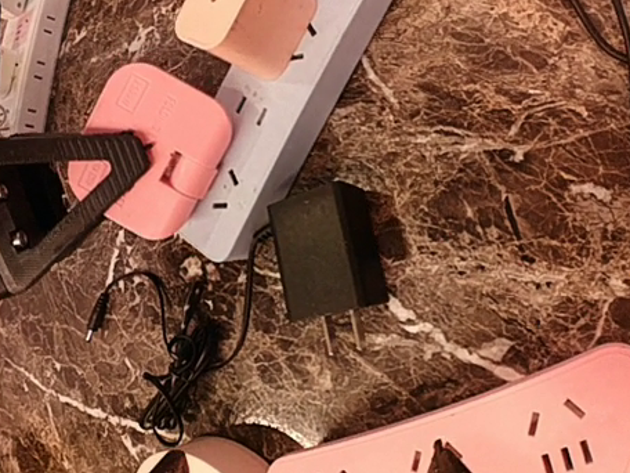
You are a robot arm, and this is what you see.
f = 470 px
What depth would a depth sensor at the camera report for the bench seen at column 499, row 107?
Its depth is about 0.169 meters.
Find how much deeper the point at column 532, row 186 is than the pink triangle socket block seen at column 539, row 440 in this image.
Looks like 0.037 meters.
Quick sanity check: the point at column 510, row 179 more than 0.12 meters out from the camera? True or false?
true
Depth comparison between the point at column 524, row 468 and the point at column 205, row 233: which is farther?
I think the point at column 205, row 233.
What is the direct line distance between the bench seen at column 499, row 107 and the point at column 510, row 179?
0.029 meters
